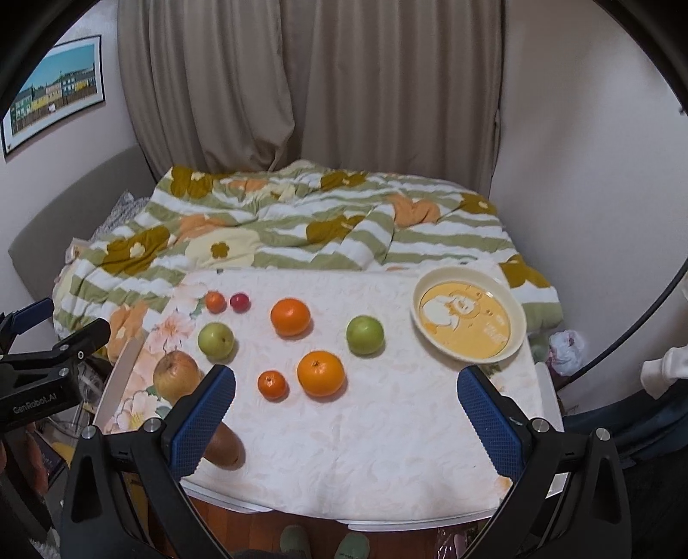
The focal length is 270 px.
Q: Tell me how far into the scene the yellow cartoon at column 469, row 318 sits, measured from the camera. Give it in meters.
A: I'd say 0.395 meters.
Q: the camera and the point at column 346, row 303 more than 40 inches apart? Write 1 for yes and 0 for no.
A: 0
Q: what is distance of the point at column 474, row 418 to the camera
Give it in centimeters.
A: The point at column 474, row 418 sits about 8.8 centimeters away.
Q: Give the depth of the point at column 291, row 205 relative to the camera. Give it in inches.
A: Close to 41.2 inches.
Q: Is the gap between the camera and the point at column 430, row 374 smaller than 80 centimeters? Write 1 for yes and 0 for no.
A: 1
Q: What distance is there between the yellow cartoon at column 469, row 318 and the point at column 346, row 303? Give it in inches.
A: That's roughly 8.1 inches.
